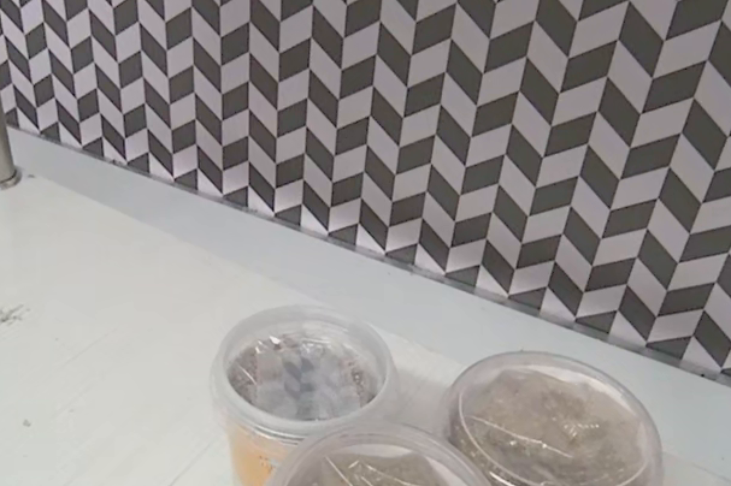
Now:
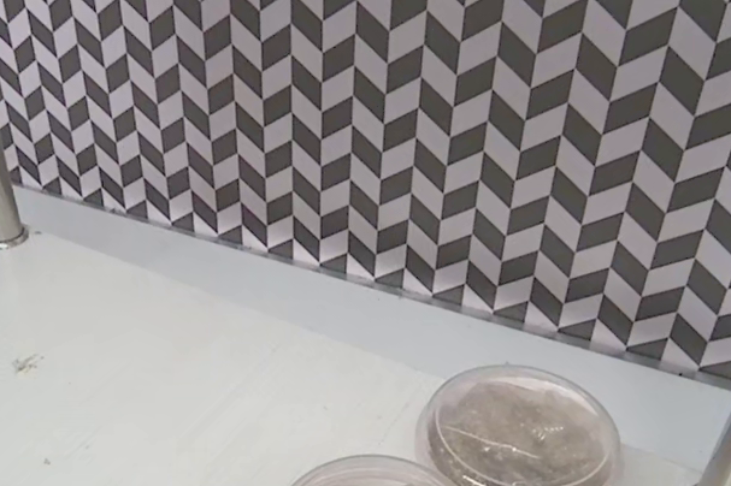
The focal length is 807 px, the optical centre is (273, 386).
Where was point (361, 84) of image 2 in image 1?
[386, 42]
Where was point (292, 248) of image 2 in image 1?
[300, 214]
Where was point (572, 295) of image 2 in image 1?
[594, 284]
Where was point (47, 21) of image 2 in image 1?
out of view
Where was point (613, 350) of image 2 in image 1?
[633, 345]
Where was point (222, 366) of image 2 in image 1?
[222, 333]
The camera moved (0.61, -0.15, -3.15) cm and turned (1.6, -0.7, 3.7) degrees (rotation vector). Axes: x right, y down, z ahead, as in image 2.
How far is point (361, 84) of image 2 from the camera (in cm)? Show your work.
In image 1: (386, 42)
Lens distortion: small, but non-square pixels can throw off triangulation
Depth ≈ 55.0 cm
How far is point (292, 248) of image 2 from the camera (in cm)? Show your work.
In image 1: (300, 214)
Lens distortion: small, but non-square pixels can throw off triangulation
Depth ≈ 64.8 cm
